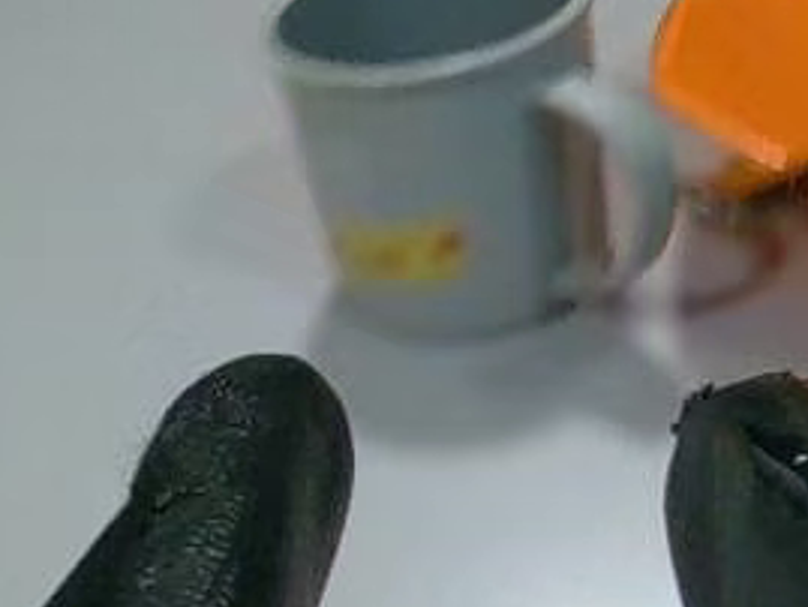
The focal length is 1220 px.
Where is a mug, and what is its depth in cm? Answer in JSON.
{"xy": [446, 124], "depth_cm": 27.6}
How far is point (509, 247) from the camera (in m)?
0.302
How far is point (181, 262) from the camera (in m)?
0.379
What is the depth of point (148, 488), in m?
0.077
